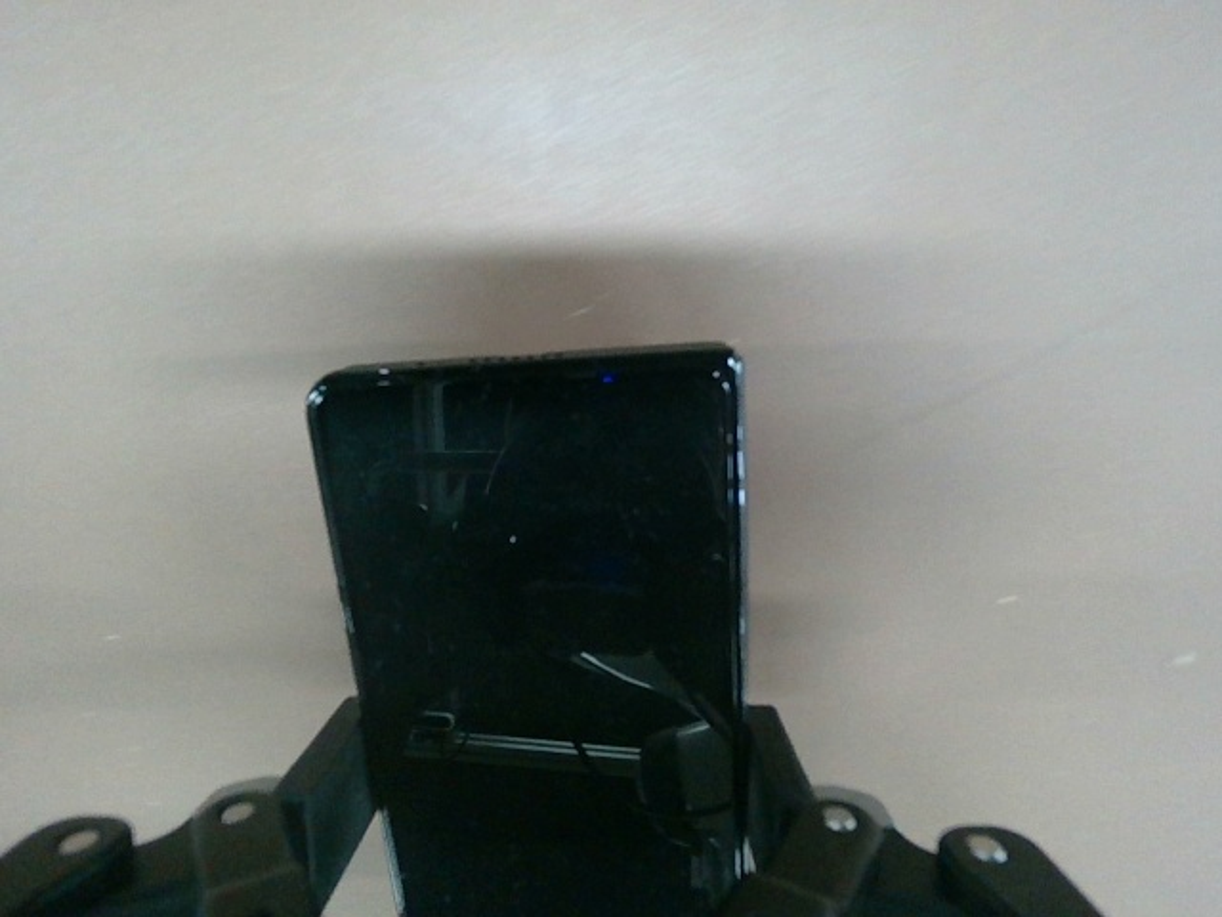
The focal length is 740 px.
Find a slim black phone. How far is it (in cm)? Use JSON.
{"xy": [537, 511], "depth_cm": 12.1}
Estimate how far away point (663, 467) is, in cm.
11.7
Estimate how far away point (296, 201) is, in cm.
16.5
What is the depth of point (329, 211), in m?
0.165
